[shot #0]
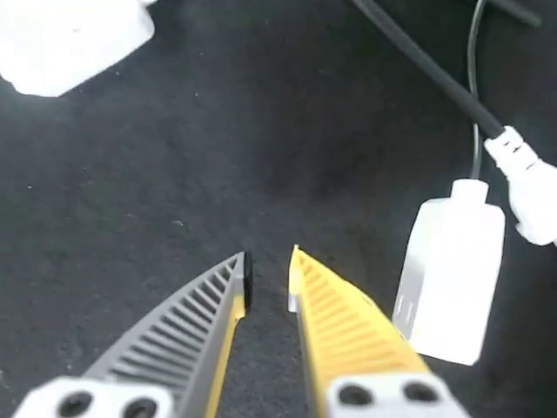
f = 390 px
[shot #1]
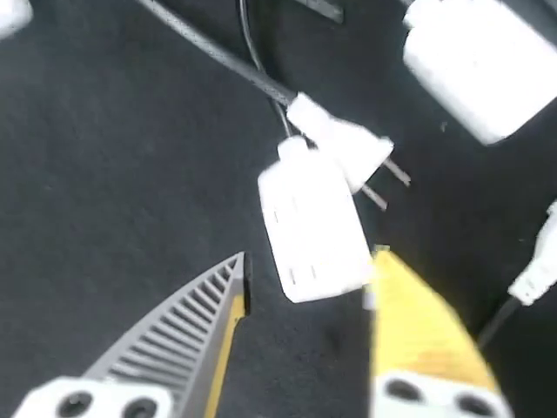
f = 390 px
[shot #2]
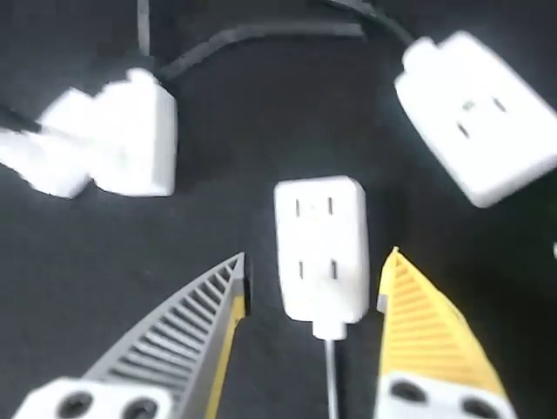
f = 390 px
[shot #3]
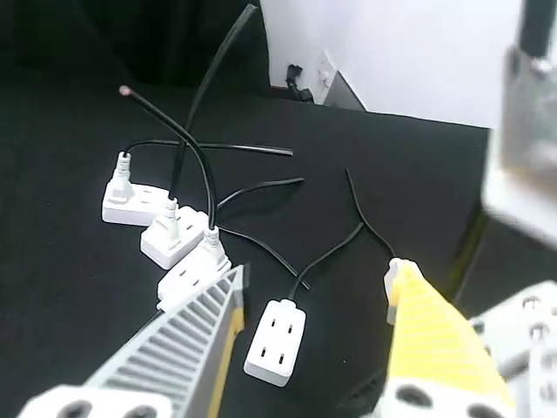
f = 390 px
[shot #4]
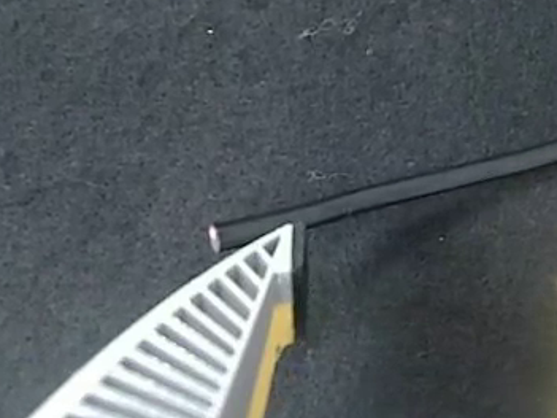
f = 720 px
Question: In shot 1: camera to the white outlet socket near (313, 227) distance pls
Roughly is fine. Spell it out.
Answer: One hundred thirty-three millimetres

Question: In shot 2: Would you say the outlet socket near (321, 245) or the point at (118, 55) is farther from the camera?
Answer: The point at (118, 55)

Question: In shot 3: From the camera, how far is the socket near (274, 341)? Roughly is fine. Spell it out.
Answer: Two hundred fifty-three millimetres

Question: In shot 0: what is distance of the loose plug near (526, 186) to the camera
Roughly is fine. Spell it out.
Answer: One hundred twenty-nine millimetres

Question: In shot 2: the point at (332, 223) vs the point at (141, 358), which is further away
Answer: The point at (332, 223)

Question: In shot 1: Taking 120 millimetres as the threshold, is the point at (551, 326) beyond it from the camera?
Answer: Yes

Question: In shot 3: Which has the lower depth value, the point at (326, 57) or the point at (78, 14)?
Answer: The point at (78, 14)

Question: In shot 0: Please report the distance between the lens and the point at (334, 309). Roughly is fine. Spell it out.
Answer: Ninety-eight millimetres

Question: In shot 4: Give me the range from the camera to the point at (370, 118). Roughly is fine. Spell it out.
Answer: One hundred sixty-eight millimetres

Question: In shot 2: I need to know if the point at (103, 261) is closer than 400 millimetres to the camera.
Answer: Yes

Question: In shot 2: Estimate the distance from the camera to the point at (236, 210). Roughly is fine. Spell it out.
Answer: One hundred seventy-four millimetres

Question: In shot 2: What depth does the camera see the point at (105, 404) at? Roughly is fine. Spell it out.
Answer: Seventy-one millimetres

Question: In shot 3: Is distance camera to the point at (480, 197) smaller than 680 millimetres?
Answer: Yes

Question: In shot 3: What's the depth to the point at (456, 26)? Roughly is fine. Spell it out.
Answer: Eight hundred ninety-five millimetres

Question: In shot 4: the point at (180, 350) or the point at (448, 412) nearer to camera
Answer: The point at (180, 350)

